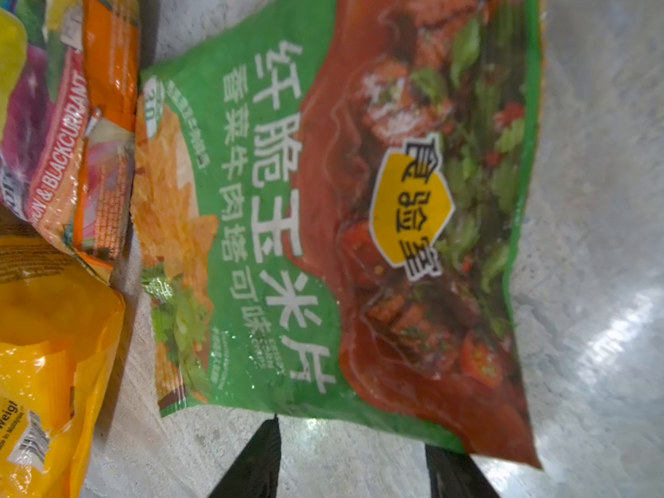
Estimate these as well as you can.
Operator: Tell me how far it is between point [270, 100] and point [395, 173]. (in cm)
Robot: They're about 4.7 centimetres apart.
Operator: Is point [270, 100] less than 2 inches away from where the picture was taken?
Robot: no
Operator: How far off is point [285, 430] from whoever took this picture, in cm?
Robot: That's 13.0 centimetres.
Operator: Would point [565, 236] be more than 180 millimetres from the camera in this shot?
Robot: no
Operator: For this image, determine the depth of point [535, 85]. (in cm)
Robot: Depth: 7.6 centimetres.
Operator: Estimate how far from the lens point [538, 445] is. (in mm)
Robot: 85 millimetres, roughly.
